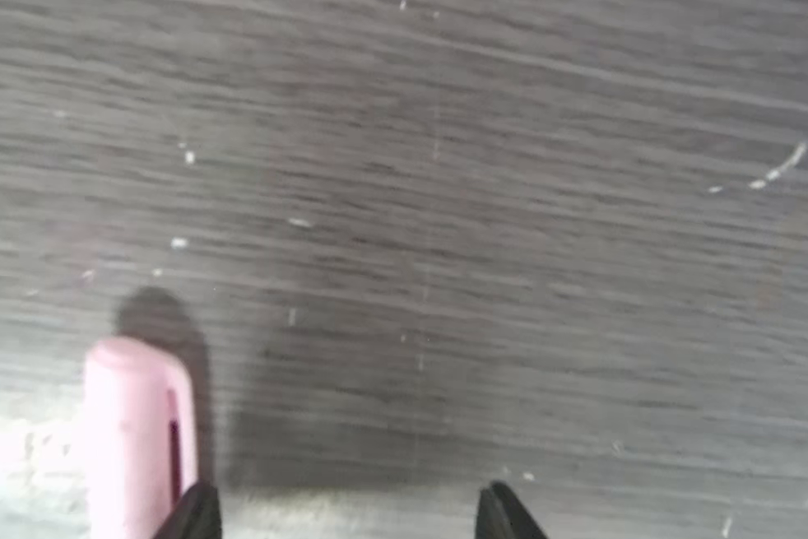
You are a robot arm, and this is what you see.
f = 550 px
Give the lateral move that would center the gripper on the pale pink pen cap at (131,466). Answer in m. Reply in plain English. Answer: Compared with the fingertips, the pale pink pen cap at (131,466) sits off to the side by 0.038 m left.
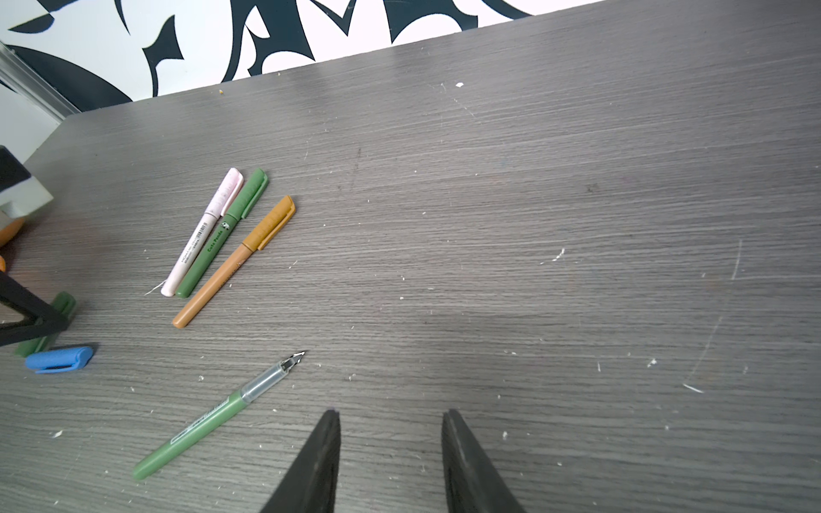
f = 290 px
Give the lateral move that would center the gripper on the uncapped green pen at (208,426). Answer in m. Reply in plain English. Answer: Compared with the fingertips, the uncapped green pen at (208,426) sits off to the side by 0.118 m left.
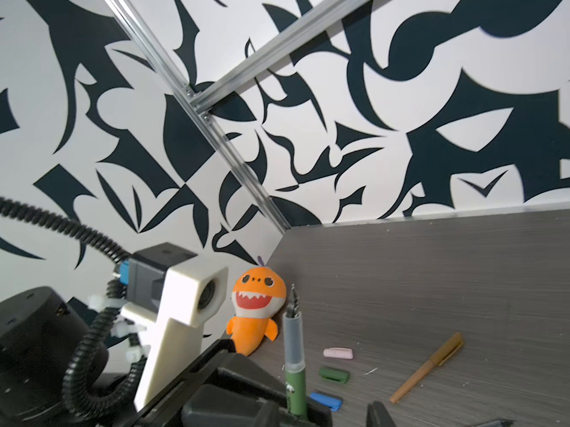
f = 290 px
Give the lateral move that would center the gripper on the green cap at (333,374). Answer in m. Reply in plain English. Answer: Compared with the fingertips, the green cap at (333,374) sits off to the side by 0.020 m right.
